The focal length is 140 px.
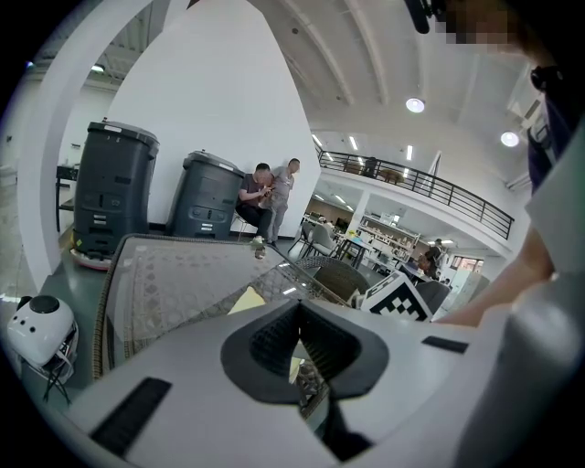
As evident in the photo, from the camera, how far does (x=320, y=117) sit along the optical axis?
5.478 meters

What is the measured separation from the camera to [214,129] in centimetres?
139.6

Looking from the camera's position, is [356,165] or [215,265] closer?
[215,265]

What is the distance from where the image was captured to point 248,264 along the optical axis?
18.99 inches

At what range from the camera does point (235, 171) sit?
3.736 ft

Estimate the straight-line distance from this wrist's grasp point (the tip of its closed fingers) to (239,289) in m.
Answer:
0.300

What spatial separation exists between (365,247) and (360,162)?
403.5 centimetres

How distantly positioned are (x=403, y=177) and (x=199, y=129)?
5.756m

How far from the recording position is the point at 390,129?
402.9 cm

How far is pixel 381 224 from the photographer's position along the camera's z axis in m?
4.627

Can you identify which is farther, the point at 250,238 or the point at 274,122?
the point at 250,238

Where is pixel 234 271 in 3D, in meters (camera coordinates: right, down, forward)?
(-0.188, 0.121, 0.411)

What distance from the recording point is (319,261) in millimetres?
920

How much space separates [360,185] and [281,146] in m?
3.384

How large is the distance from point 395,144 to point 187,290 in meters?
7.690

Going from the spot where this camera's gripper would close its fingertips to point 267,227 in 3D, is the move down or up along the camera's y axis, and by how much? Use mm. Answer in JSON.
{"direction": "up", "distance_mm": 132}

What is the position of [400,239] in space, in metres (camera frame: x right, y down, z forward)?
(3.793, 0.240, 4.180)

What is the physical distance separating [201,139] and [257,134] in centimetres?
84.6

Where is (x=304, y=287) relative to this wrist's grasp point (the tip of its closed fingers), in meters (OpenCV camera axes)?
(0.034, 0.151, 0.387)

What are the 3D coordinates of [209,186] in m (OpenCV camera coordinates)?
(-0.728, -0.411, 1.058)

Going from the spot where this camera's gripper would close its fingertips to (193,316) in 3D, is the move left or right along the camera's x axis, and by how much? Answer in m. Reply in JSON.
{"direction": "left", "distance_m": 0.204}

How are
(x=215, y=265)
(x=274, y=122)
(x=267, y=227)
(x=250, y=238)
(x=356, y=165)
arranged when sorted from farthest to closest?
(x=356, y=165)
(x=250, y=238)
(x=274, y=122)
(x=267, y=227)
(x=215, y=265)

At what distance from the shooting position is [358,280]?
2.697ft

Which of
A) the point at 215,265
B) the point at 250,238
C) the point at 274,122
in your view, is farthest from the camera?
the point at 250,238

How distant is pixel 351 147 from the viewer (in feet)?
20.369

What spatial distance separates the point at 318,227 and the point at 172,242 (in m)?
1.912

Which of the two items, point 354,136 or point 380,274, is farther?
point 354,136
